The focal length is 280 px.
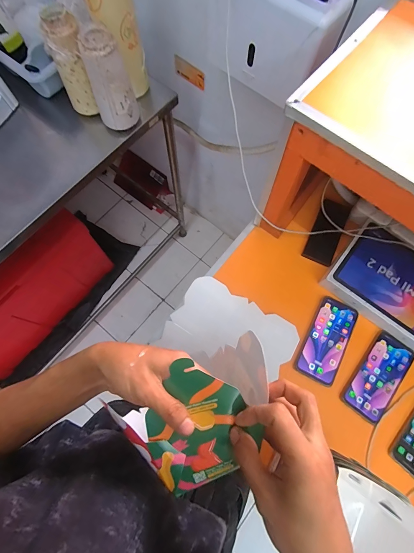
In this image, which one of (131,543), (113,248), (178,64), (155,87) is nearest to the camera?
(131,543)

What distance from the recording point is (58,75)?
2.335 feet

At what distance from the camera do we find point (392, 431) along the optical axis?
53.0 centimetres

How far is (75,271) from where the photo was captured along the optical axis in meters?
1.229

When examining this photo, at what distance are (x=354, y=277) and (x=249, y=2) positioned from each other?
0.557m

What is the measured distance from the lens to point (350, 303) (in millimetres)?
590

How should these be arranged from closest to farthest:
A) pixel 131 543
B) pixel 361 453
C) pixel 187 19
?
pixel 131 543, pixel 361 453, pixel 187 19

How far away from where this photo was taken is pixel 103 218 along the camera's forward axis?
5.686 feet

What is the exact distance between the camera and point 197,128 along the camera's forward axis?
1.052 metres

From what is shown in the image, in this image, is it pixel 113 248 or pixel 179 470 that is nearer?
pixel 179 470

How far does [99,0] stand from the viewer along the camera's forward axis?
0.574 meters

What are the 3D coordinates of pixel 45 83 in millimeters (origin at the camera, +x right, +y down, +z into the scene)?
(-418, -497, 726)

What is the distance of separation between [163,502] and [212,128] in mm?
1059

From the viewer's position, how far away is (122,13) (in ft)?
2.000

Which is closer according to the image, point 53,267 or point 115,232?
point 53,267

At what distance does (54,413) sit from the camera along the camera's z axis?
30.0 cm

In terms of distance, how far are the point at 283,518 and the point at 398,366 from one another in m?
0.492

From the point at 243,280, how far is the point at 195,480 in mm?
404

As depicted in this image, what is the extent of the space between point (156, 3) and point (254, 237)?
759 millimetres

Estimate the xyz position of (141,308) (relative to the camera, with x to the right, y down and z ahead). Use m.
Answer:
(-0.353, 0.174, 1.522)

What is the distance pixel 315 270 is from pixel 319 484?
0.481 meters

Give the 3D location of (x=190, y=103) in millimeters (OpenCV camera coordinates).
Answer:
(-59, -613, 996)

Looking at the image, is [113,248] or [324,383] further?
[113,248]
